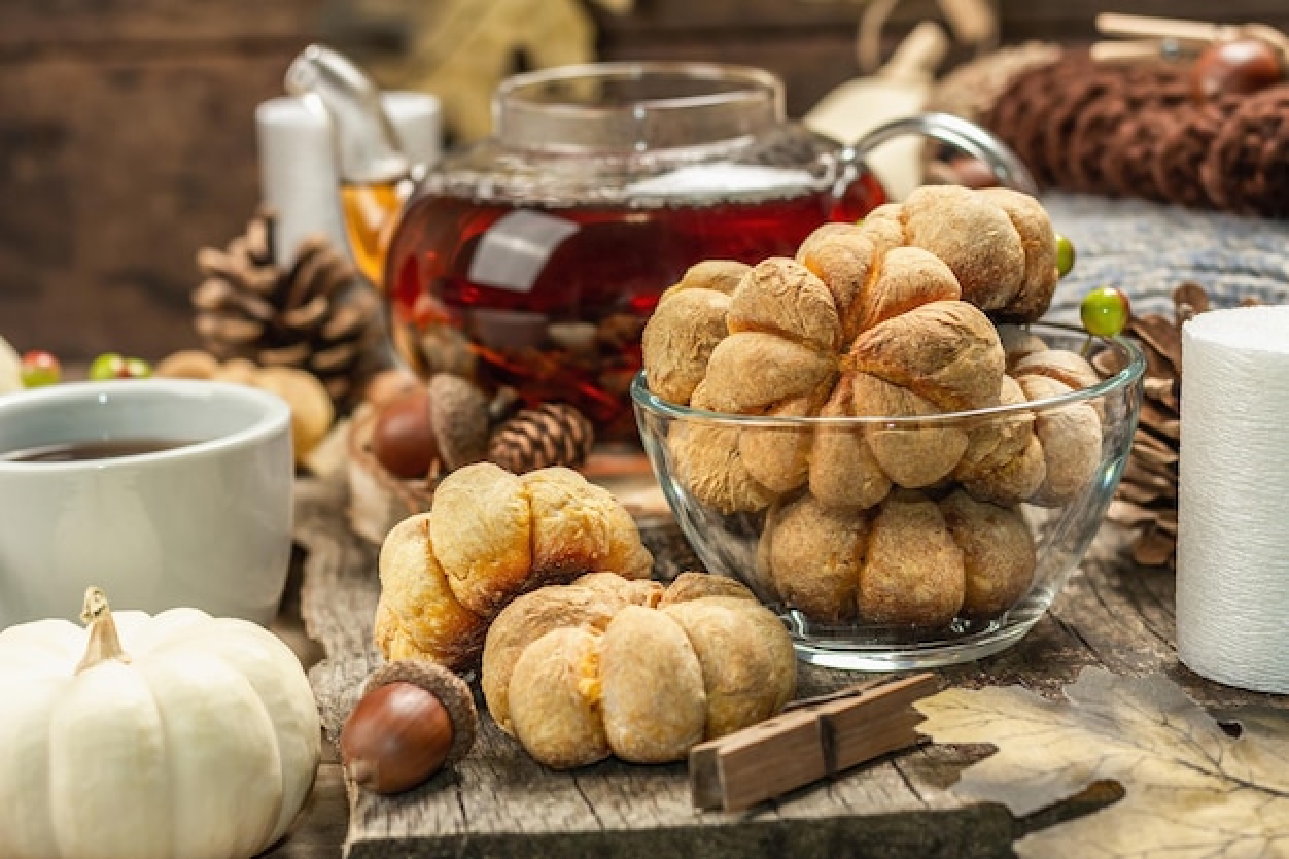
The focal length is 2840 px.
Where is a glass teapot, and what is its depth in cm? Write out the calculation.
Location: (589, 213)
Edges: (355, 250), (1003, 145)
Size in pixels = sqrt((1003 - 355)**2 + (250 - 145)**2) = 656 px
Real size ~ 17.5 cm
Distance = focal length * real size / size in pixels = 2840 * 17.5 / 656 = 75.8 cm
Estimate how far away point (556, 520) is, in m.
0.623
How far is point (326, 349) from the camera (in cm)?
93.3
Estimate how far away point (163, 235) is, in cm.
128.1
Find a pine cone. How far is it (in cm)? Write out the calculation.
Location: (1158, 433)
Edges: (1143, 565), (1174, 289)
Size in pixels = sqrt((1174 - 1143)**2 + (565 - 289)**2) = 278 px
Real size ~ 6.9 cm
Distance = focal length * real size / size in pixels = 2840 * 6.9 / 278 = 70.5 cm
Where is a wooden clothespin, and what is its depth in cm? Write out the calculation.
Location: (808, 742)
Edges: (690, 789), (937, 684)
Size in pixels = sqrt((937 - 690)**2 + (789 - 684)**2) = 268 px
Real size ~ 5.4 cm
Distance = focal length * real size / size in pixels = 2840 * 5.4 / 268 = 57.2 cm
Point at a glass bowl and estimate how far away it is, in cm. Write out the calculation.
Location: (917, 530)
Edges: (686, 538), (1115, 489)
Size in pixels = sqrt((1115 - 686)**2 + (538 - 489)**2) = 432 px
Real size ~ 9.4 cm
Distance = focal length * real size / size in pixels = 2840 * 9.4 / 432 = 61.8 cm
